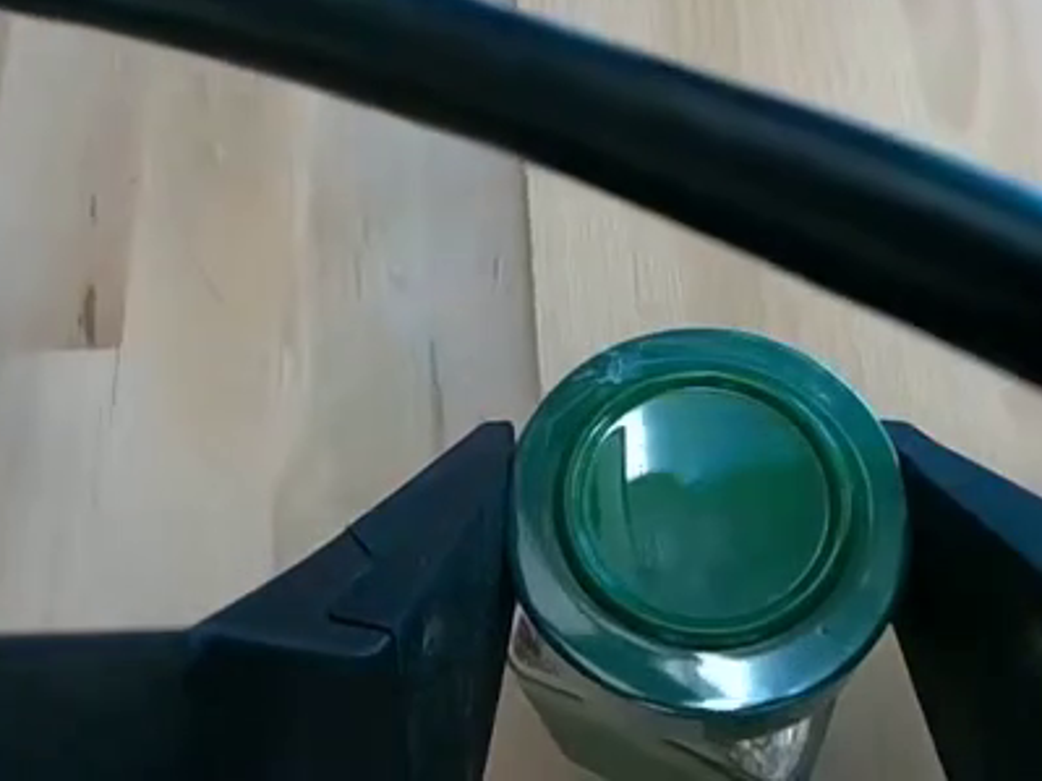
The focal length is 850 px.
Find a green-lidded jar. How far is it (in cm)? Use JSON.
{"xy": [709, 479], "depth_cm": 8.7}
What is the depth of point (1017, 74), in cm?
27.4
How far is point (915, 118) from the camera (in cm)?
26.0
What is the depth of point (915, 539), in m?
0.087
